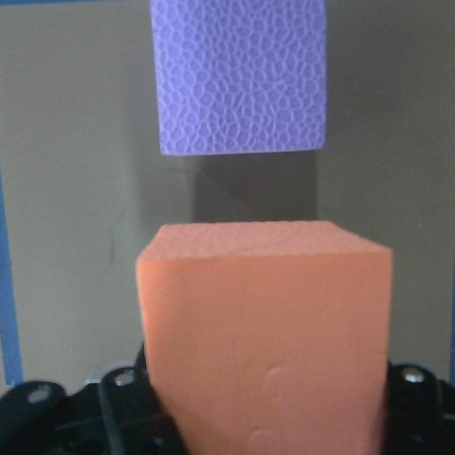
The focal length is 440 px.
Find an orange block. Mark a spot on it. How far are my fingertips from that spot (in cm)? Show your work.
Where the fingertips would meet: at (254, 333), depth ≈ 15.9 cm
Orange block: at (264, 315), depth ≈ 10.1 cm
Ahead = object depth − fingertip depth = 10.1 − 15.9 = -5.8 cm
Right of the fingertips ≈ -0.2 cm
Down from the fingertips ≈ -1.8 cm
Total distance = √(ahead² + right² + down²) = √((-5.8)² + (-0.2)² + (-1.8)²) = 6.1 cm
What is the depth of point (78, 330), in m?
0.23
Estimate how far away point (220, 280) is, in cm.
10.0
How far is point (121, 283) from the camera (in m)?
0.23
